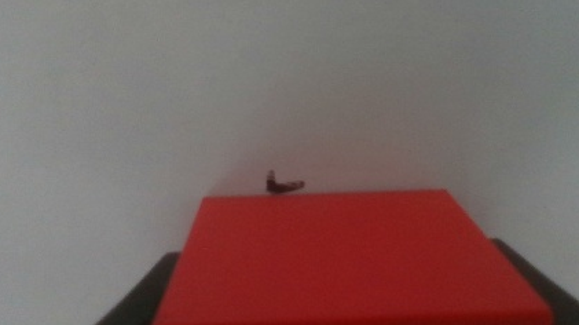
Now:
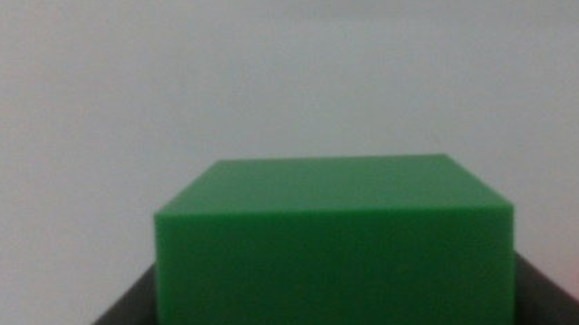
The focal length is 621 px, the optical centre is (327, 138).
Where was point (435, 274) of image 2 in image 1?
moved
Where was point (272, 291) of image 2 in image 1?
moved
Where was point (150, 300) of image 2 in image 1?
on the gripper
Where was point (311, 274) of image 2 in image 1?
moved
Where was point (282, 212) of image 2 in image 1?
moved
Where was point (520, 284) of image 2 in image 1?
on the gripper
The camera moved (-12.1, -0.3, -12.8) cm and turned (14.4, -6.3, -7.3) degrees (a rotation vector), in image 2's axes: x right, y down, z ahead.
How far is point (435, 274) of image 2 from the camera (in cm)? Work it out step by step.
In image 1: it moved, so can't triangulate
Depth by eye ≈ 9.2 cm
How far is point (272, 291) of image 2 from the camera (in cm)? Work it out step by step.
In image 1: it moved, so can't triangulate
Depth by eye ≈ 9.1 cm
